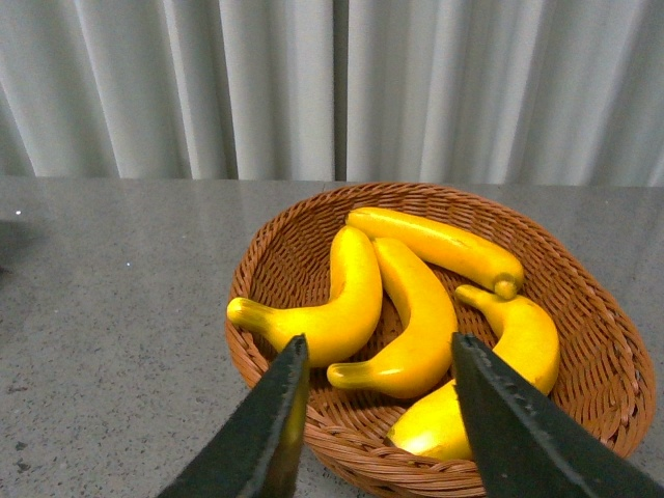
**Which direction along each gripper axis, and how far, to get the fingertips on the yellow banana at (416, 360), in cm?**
4.4 cm to the right, 11.6 cm down, 11.3 cm forward

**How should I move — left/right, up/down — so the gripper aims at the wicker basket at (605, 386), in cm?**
14.6 cm to the right, 11.0 cm down

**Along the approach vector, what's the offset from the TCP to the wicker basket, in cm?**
Approx. 8.7 cm

